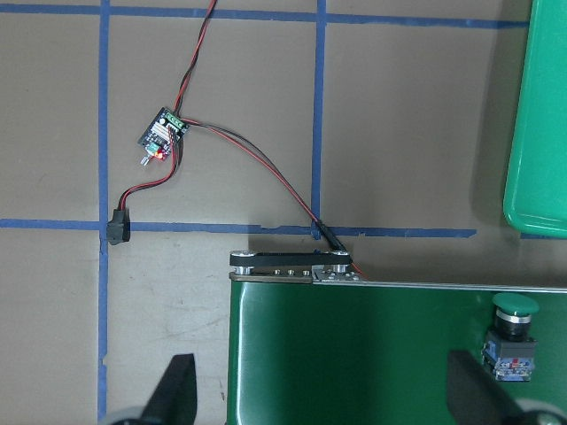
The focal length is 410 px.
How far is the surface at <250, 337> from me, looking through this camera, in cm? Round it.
Approx. 39 cm
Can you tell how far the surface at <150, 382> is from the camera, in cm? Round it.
Approx. 47 cm
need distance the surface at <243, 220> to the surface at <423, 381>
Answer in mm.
Approx. 248 mm
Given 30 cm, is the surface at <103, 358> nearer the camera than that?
No
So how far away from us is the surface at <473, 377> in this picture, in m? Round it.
Approx. 0.12 m
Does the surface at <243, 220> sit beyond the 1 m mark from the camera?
No
